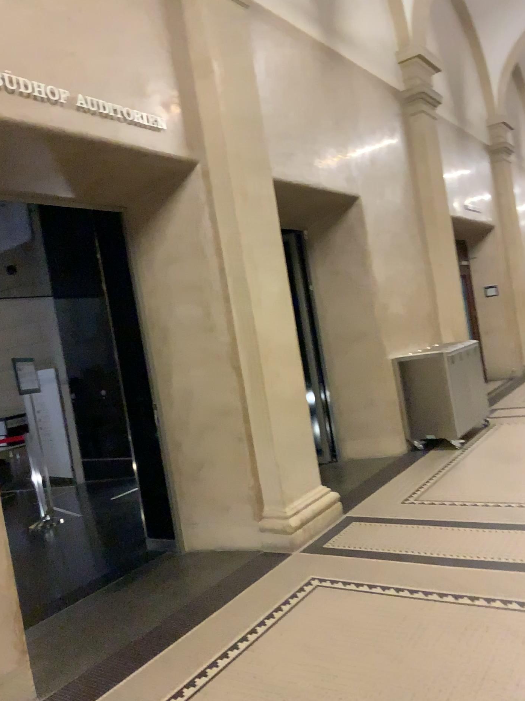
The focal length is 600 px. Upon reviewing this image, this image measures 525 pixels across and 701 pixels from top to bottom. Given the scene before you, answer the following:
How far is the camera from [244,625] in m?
3.11

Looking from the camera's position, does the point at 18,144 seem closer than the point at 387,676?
No

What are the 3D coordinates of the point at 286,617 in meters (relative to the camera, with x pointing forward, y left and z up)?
(3.13, -0.12, -1.38)

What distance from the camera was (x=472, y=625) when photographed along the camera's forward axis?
276 cm

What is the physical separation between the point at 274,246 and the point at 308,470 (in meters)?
1.69

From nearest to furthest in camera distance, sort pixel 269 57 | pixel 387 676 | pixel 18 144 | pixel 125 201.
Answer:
pixel 387 676, pixel 18 144, pixel 125 201, pixel 269 57

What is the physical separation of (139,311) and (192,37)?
6.38ft

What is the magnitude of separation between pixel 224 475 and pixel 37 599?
4.61 ft

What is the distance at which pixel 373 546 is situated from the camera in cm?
389

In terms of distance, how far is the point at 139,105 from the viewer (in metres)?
3.73

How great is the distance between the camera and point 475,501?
443 centimetres

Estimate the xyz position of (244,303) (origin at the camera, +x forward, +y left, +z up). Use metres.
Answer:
(4.20, 0.13, 0.33)

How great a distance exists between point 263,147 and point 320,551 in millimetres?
2940

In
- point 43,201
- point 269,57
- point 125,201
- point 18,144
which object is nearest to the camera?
point 18,144

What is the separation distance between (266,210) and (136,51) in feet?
4.37

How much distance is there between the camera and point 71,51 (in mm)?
3332

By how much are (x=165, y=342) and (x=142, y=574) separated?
1.59 m

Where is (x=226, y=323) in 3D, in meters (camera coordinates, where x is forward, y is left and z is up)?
(4.21, 0.25, 0.19)

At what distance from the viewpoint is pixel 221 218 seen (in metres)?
4.18

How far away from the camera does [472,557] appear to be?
3503mm

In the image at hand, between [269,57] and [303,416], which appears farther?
[269,57]

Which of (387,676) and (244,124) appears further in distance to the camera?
(244,124)

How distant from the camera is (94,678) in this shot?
282 centimetres
